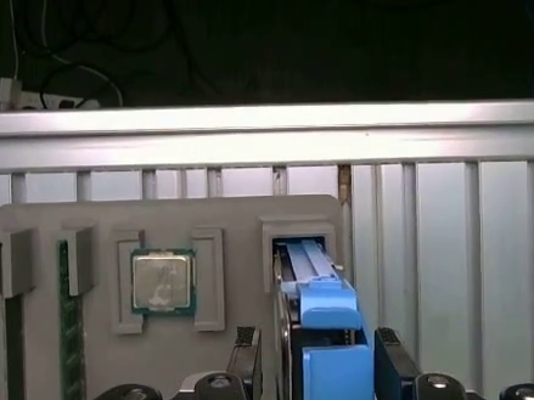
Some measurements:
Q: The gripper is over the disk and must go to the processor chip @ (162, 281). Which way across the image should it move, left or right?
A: left
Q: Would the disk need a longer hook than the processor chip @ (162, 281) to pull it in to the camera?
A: no
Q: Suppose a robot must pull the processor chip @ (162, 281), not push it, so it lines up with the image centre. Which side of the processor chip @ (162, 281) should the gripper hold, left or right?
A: right
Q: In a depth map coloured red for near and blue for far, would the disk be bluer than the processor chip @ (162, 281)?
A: no
